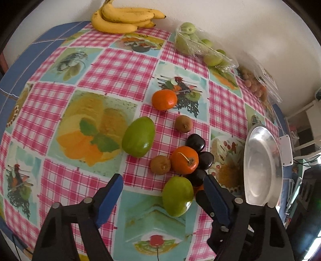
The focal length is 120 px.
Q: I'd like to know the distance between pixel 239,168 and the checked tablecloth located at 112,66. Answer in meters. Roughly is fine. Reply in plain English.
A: It's about 0.32 m.
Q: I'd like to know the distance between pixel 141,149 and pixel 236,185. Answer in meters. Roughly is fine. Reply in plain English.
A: It's about 0.19 m.
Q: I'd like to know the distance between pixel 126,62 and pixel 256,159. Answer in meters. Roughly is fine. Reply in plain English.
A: It's about 0.36 m.
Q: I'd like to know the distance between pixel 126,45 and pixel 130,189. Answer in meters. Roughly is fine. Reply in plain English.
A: It's about 0.29 m.
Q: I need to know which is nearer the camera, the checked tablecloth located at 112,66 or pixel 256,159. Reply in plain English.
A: The checked tablecloth located at 112,66 is closer.
